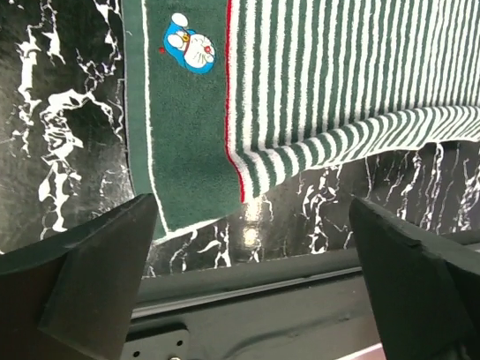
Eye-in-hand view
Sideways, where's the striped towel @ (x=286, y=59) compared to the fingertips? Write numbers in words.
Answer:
three centimetres to the right
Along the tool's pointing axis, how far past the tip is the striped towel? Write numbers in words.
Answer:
twenty-one centimetres
